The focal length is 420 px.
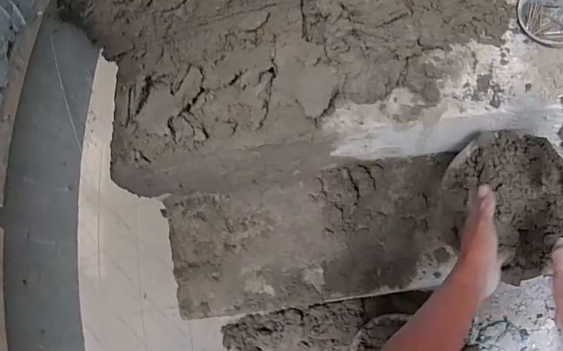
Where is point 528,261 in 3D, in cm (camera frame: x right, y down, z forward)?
(39.1, 13.3, 58.1)

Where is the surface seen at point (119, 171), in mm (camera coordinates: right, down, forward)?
(-307, -17, 751)

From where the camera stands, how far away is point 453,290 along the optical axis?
0.401 metres

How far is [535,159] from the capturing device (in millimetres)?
577

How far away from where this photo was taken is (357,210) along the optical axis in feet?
2.776

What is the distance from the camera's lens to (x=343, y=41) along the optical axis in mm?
639

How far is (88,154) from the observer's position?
375.1 cm

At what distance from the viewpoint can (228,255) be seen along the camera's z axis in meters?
0.898

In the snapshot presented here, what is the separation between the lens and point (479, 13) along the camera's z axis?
64.8 cm

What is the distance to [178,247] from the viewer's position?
3.092 ft

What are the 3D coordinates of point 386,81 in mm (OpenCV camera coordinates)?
(156, -148, 635)

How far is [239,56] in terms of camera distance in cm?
68.7
